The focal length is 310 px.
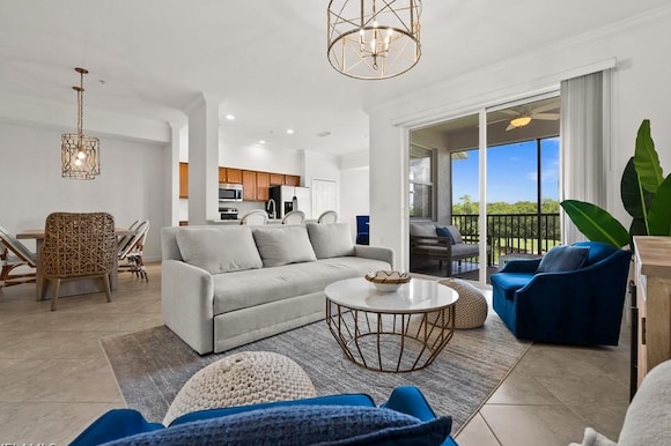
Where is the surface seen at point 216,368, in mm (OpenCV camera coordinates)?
(-421, 519, 1147)

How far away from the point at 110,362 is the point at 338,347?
1.48 m

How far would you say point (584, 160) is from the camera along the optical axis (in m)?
2.94

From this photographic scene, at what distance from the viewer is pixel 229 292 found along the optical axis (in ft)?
7.30

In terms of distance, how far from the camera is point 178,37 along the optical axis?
3.15 meters

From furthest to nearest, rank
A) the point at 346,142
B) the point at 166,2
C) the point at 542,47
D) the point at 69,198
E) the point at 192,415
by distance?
the point at 346,142
the point at 69,198
the point at 542,47
the point at 166,2
the point at 192,415

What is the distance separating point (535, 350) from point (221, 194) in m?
6.24

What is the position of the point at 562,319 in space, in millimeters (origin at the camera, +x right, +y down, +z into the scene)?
(1612, 681, 2150)

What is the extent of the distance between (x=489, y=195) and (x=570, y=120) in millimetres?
1210

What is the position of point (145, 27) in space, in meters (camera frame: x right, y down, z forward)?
(-1.79, -1.85, 2.99)

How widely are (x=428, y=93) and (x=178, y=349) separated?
413 cm

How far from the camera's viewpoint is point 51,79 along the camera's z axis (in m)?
4.15

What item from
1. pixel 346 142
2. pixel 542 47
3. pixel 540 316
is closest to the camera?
pixel 540 316

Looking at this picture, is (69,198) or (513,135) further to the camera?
(69,198)

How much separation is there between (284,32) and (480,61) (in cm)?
223

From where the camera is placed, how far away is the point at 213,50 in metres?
3.38

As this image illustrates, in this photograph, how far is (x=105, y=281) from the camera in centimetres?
347

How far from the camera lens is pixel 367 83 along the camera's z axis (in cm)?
418

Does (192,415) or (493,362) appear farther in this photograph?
(493,362)

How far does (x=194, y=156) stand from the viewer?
4880 millimetres

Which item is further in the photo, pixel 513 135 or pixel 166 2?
pixel 513 135

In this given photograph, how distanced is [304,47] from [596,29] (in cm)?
285

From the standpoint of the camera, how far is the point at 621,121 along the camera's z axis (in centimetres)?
277
